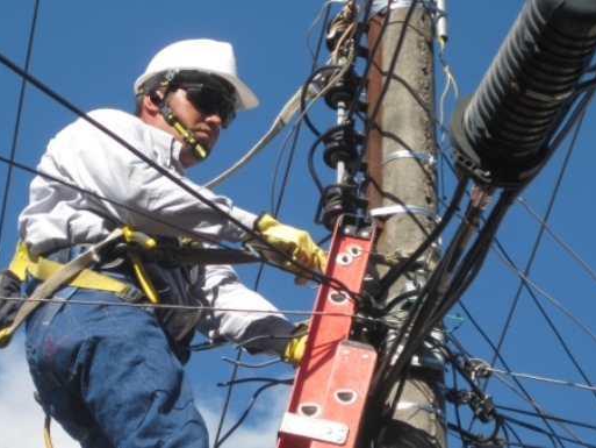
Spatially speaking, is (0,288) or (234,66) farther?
(234,66)

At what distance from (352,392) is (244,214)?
0.86 m

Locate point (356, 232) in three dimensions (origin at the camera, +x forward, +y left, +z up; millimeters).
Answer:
(5481, -206, -29)

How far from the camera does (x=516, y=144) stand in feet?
14.5

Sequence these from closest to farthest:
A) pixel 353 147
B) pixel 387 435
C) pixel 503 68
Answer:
pixel 503 68
pixel 387 435
pixel 353 147

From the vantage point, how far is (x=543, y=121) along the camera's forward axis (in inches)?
171

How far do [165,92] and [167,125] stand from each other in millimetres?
167

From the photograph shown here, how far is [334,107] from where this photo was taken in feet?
20.7

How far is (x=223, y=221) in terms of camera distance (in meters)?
5.40

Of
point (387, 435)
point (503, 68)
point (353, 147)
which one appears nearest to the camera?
point (503, 68)

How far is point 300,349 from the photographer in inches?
222

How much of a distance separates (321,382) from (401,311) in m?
0.57

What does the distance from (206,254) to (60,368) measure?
75cm

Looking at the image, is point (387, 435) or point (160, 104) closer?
point (387, 435)

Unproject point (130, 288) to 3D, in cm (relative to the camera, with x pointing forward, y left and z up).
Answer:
(528, 57, -22)

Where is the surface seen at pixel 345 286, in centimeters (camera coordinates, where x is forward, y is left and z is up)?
(527, -16, -21)

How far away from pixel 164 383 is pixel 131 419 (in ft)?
0.56

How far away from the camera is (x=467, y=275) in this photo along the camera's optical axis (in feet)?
16.4

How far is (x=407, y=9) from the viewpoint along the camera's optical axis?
21.8 feet

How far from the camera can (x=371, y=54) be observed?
627 cm

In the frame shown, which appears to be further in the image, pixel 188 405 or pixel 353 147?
pixel 353 147

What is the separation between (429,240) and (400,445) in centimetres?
69

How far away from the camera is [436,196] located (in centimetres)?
592
